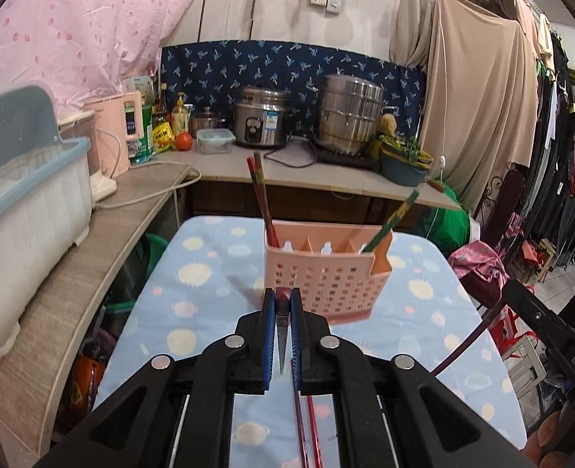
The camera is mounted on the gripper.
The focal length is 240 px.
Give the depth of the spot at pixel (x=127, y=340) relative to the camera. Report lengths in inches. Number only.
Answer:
11.1
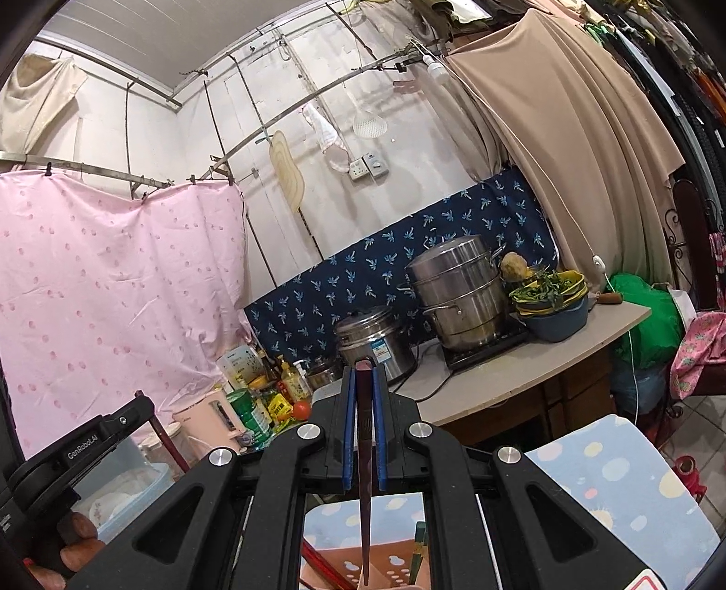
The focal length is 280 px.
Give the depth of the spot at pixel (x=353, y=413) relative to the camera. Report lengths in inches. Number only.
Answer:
3.6
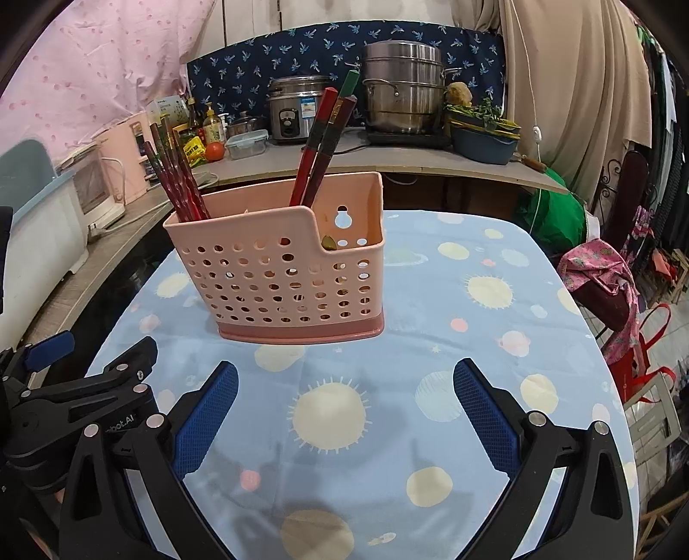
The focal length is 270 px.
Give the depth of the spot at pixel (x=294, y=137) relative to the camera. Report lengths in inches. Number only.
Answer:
31.9
